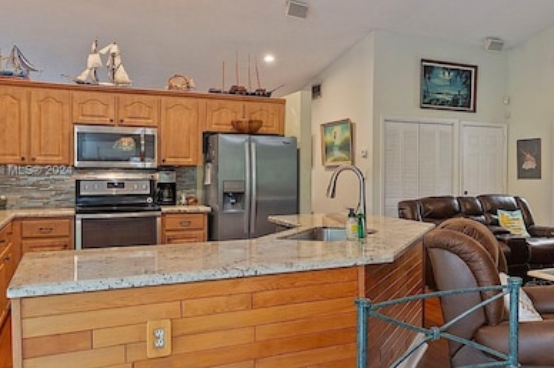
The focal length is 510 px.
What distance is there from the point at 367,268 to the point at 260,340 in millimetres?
574

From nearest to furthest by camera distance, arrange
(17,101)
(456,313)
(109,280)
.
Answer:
(109,280) < (456,313) < (17,101)

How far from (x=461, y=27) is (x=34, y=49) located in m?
5.30

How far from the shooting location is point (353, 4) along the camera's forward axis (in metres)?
5.72

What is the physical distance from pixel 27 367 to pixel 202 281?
616mm

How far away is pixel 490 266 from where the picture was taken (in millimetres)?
2269

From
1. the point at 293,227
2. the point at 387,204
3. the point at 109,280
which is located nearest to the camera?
the point at 109,280

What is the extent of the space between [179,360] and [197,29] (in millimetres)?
4885

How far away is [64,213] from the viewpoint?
5.20 meters

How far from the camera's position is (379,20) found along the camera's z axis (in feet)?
20.2

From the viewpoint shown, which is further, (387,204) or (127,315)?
(387,204)

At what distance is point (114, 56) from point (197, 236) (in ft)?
6.71

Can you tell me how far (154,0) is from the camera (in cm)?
555

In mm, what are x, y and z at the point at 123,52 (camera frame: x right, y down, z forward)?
(-1867, -1639, 6621)

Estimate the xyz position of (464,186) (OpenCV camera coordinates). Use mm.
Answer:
(2719, 33, 7138)

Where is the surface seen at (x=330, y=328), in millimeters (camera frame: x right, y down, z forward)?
(240, 637, 2261)

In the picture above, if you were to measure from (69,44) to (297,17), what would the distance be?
109 inches

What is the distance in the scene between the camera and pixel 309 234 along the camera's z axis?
3559 mm

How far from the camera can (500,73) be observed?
7284 mm

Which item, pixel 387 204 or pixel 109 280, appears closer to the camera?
pixel 109 280

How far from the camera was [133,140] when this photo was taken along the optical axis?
5630 mm

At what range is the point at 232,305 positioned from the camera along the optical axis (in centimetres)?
209

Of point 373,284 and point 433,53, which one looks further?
point 433,53
